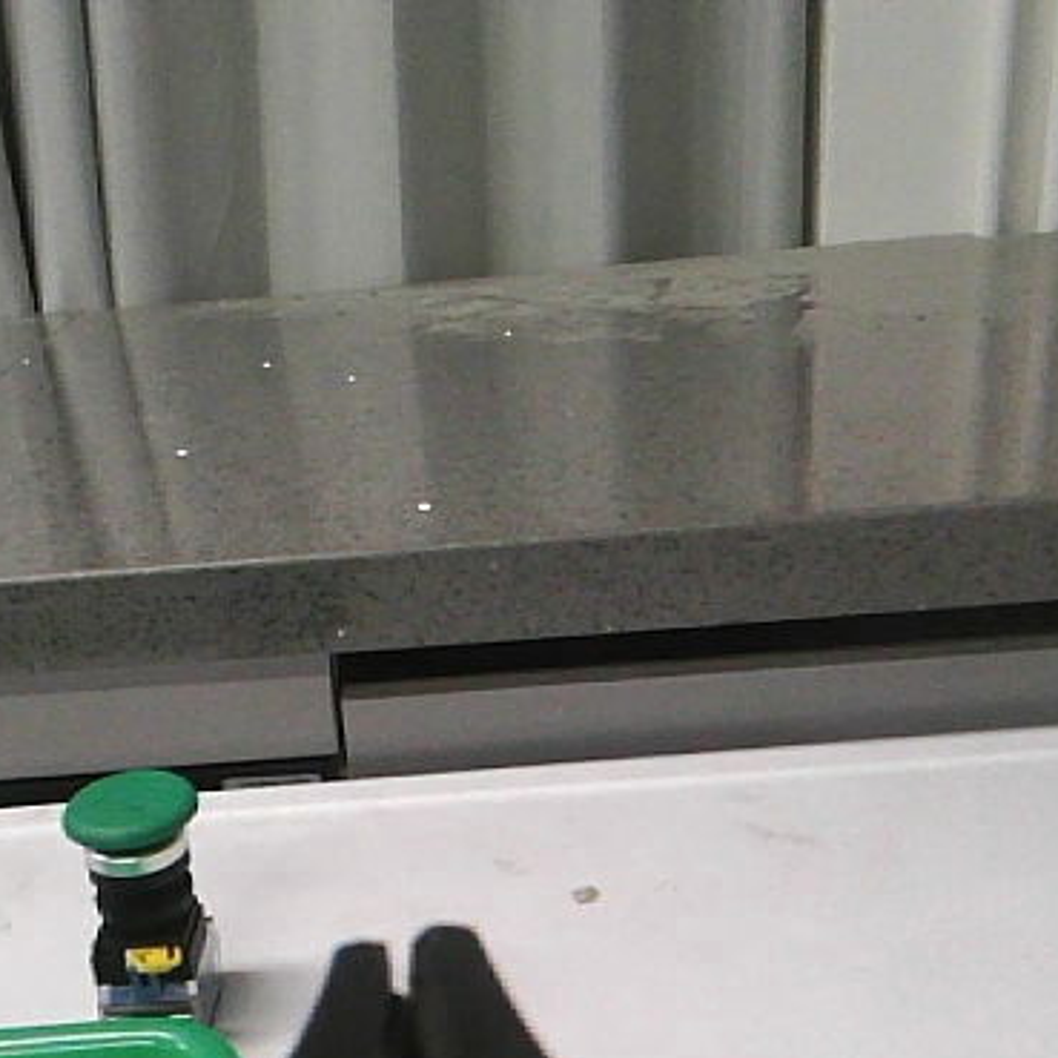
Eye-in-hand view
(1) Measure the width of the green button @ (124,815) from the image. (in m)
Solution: roughly 0.04 meters
